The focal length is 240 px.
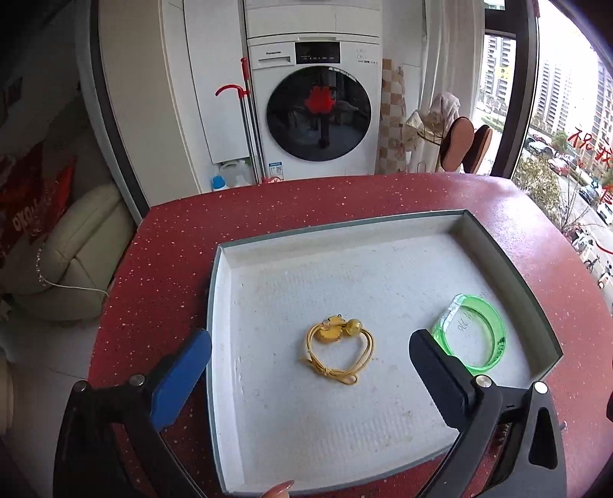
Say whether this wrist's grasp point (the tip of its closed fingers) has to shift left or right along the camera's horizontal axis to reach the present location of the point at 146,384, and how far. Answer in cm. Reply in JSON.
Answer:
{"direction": "left", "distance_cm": 5.6}

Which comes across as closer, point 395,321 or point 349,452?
point 349,452

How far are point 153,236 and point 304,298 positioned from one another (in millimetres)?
256

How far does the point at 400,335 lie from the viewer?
0.598 ft

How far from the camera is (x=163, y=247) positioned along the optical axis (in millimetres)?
280

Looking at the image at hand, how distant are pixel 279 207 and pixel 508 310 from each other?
31.6 centimetres

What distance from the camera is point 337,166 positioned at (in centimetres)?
118.9

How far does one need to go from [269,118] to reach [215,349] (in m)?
1.083

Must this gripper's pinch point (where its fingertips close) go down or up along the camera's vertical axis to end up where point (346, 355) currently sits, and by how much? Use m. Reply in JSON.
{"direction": "down", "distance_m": 0.038}

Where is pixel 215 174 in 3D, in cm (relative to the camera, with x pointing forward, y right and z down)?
(110.2, -48.5, -45.7)

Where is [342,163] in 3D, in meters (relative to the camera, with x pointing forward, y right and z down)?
(1.183, 0.178, -0.527)

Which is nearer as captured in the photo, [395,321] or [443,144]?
[395,321]

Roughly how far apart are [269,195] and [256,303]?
18.9 centimetres

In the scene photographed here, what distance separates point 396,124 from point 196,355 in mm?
1365

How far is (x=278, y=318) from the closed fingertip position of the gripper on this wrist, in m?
0.077

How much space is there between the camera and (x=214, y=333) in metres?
0.162

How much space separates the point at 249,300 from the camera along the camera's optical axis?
0.215 meters

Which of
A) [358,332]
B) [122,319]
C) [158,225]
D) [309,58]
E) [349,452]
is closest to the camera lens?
[349,452]

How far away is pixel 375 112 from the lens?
97.8cm

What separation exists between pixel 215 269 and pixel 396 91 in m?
1.285

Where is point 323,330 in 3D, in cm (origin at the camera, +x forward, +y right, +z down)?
(18.2, 1.1, 5.4)

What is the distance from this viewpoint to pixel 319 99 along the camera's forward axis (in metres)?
0.895

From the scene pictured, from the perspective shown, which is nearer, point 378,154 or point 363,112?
point 363,112

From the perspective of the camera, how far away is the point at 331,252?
0.249 meters

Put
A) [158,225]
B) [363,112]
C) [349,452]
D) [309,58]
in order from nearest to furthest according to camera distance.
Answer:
1. [349,452]
2. [158,225]
3. [309,58]
4. [363,112]

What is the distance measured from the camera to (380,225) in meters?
0.240

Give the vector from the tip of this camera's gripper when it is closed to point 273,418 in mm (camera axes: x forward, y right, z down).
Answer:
(13, -26, 79)
